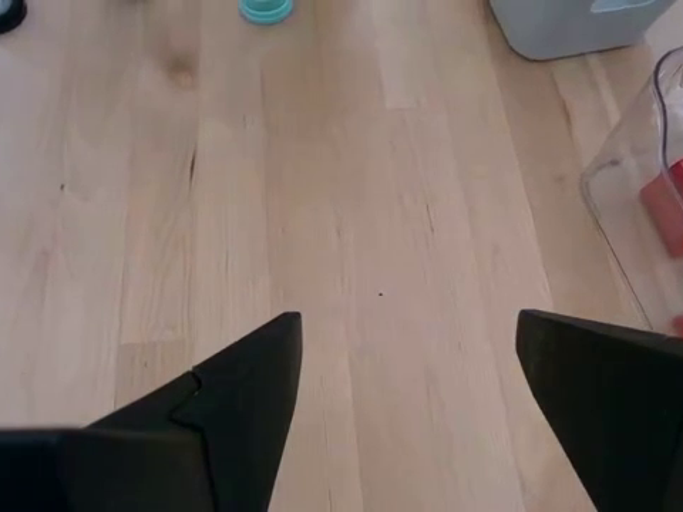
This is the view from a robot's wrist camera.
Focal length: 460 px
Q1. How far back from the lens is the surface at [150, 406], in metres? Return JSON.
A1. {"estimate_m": 0.065}

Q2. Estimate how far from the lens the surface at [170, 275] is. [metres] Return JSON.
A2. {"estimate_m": 0.310}

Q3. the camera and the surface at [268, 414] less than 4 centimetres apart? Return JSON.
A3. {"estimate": false}

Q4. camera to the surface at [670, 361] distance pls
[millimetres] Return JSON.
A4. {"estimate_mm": 63}

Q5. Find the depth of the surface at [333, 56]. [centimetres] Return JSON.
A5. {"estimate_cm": 37.3}

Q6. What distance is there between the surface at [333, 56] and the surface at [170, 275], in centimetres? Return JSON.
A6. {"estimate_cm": 21.3}

